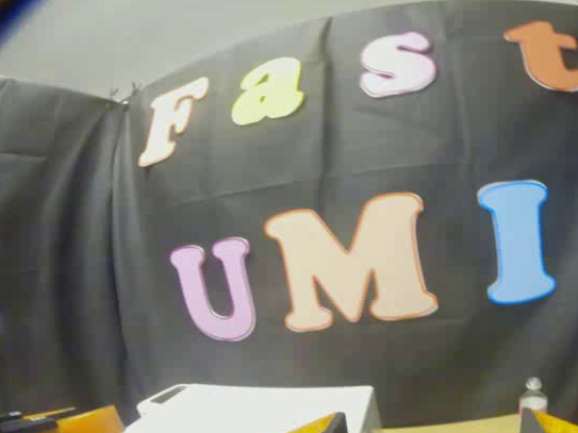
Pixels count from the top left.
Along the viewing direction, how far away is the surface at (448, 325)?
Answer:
approximately 64.3 cm
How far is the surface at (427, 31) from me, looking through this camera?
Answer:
approximately 72.9 cm
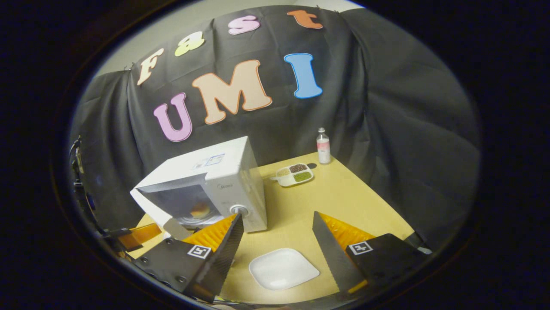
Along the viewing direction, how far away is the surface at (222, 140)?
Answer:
approximately 69.3 cm
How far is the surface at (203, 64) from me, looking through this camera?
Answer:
approximately 48.3 cm
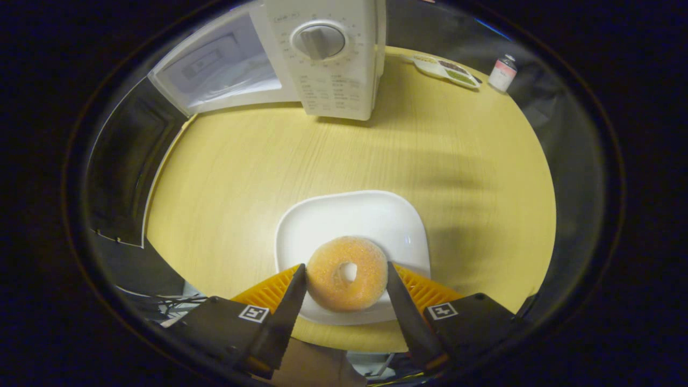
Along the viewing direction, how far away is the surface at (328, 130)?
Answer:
approximately 19.9 cm
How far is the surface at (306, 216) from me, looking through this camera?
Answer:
approximately 16.7 cm
